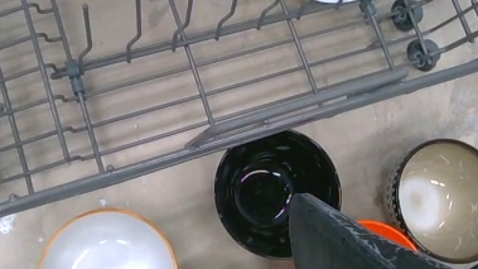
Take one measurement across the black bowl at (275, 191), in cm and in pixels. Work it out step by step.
Real size ≈ 11.0 cm
Edge pixels: (230, 233), (318, 145)
Size in pixels = √((318 - 230)² + (233 - 145)²) = 124 px
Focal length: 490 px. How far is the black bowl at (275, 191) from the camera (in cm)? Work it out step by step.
Depth = focal length × real size / size in pixels = 490 × 11.0 / 124 = 43.5 cm
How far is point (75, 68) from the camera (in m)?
0.466
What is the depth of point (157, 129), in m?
0.479
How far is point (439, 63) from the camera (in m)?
0.541
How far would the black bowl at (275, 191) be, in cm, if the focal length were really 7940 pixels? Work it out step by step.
Depth = focal length × real size / size in pixels = 7940 × 11.0 / 124 = 704.4 cm
